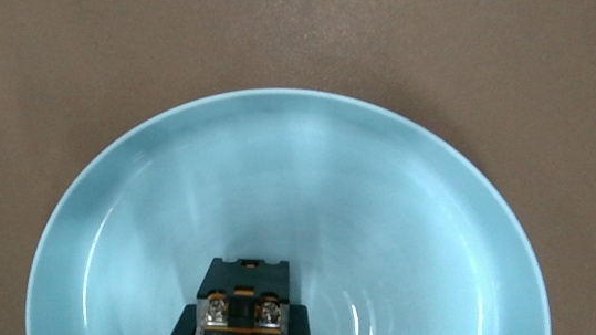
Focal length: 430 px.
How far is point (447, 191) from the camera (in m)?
0.15
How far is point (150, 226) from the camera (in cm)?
16.4
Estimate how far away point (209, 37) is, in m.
0.15
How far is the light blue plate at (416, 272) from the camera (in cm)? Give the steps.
Physical size ≈ 16.8 cm
Edge pixels: (52, 215), (543, 284)
Size in pixels = √((543 − 52)² + (284 − 215)²) = 496 px
Depth = focal length × physical size ÷ size in pixels = 430 × 16.8 ÷ 496 = 14.6 cm
